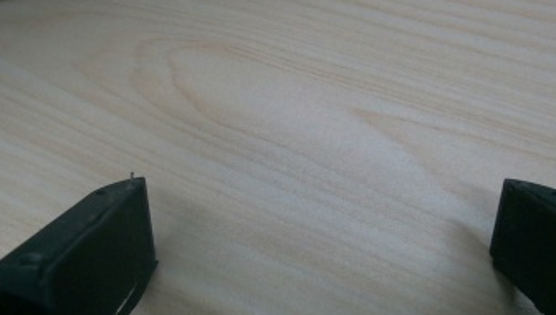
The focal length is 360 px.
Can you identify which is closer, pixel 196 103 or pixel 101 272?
pixel 101 272

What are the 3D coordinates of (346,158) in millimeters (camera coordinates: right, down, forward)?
(21, 0, 110)

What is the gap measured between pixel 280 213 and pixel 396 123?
0.048 m

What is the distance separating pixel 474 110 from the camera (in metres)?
0.117

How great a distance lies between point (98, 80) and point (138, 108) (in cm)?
2.1

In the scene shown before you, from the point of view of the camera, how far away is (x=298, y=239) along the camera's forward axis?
0.098 metres

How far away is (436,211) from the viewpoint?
101 mm

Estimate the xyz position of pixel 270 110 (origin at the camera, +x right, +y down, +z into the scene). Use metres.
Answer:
(-0.002, -0.016, 0.120)

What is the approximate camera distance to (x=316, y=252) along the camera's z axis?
9.6 centimetres

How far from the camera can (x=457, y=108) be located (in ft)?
0.386

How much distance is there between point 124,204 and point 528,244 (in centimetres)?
8.2

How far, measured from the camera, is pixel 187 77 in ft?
0.419

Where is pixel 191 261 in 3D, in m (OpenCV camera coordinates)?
(-0.023, 0.028, 0.097)

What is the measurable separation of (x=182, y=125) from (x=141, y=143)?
0.014 metres

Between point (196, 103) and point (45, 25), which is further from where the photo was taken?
point (45, 25)

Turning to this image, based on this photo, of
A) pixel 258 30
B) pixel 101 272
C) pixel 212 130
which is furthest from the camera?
pixel 258 30

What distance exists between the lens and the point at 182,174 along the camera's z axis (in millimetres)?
109

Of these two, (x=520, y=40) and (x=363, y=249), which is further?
(x=520, y=40)

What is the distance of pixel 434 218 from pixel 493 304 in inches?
1.01

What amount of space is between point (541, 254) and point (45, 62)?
0.160 m

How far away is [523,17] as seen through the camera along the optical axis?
137 mm

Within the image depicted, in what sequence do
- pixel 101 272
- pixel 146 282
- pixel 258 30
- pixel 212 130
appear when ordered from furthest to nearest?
pixel 258 30 → pixel 212 130 → pixel 146 282 → pixel 101 272

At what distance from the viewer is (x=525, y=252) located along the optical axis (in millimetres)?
73
